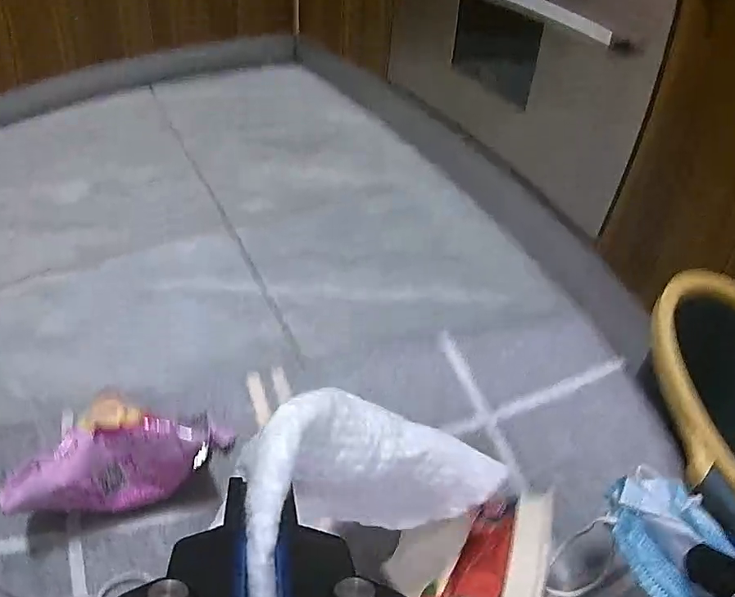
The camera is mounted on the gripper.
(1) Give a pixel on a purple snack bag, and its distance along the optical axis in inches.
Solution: (106, 472), 8.1 inches
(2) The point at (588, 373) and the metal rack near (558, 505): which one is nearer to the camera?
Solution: metal rack not visible
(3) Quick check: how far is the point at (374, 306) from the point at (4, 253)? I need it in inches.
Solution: 24.5
